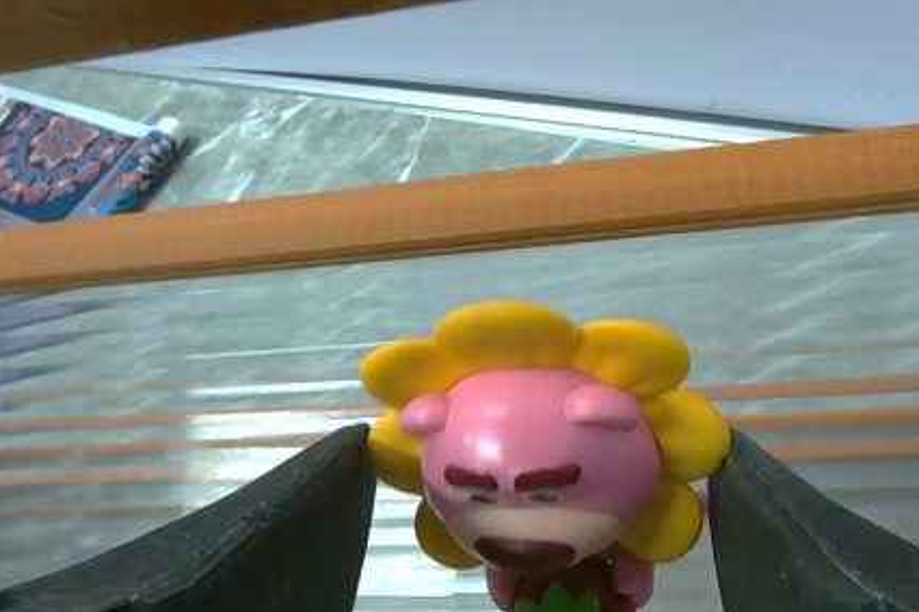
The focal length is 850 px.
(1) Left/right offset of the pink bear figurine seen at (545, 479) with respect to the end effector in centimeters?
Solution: right 0.3 cm
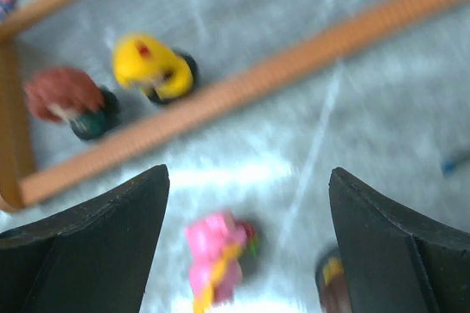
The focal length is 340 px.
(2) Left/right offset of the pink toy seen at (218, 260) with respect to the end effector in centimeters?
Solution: left 1.9 cm
